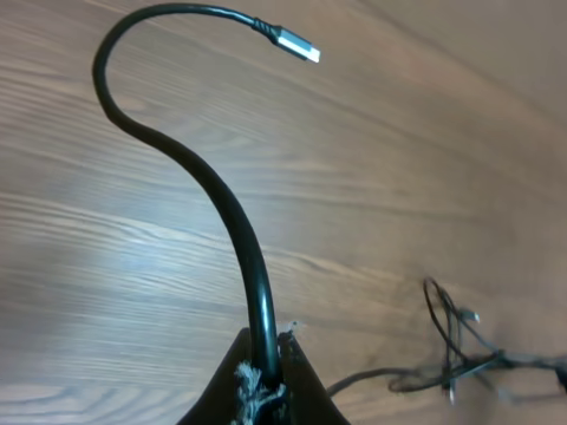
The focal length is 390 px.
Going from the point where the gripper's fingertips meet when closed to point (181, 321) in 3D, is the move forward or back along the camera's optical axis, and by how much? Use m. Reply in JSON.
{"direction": "forward", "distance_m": 0.300}

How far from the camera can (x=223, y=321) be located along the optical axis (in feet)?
1.36

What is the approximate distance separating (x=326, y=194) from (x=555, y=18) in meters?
0.42

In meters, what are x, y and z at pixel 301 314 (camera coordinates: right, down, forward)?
(0.022, 0.123, 0.463)

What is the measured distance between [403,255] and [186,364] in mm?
326

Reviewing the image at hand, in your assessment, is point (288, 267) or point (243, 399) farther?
point (288, 267)

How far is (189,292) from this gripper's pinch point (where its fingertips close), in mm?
325

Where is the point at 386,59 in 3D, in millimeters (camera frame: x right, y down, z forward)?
(152, -226, 569)

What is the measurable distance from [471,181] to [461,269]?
0.15 m

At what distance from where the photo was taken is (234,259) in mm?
428

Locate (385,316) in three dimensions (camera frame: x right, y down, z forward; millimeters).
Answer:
(138, 142, 523)

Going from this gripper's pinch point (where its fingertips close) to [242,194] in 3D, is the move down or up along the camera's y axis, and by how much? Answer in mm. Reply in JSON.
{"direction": "up", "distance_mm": 55}

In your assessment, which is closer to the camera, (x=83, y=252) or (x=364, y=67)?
(x=83, y=252)

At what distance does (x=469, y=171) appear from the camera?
2.081ft

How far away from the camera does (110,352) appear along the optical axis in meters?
0.36

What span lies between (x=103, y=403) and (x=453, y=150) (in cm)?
58.6

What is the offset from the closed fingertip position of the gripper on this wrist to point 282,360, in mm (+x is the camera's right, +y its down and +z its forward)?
(4, -4, -19)

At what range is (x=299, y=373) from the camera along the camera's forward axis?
69 mm

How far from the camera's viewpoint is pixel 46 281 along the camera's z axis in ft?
1.12

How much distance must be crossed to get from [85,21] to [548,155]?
0.81 metres

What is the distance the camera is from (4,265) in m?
0.33

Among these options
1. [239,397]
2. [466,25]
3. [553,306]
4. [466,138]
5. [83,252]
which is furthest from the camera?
[553,306]

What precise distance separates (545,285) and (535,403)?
20.4 cm

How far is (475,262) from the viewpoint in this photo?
0.62m

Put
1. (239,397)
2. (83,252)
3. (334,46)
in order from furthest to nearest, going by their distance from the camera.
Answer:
1. (334,46)
2. (83,252)
3. (239,397)

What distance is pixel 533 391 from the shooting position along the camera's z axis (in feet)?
2.17

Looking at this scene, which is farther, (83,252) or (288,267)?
(288,267)
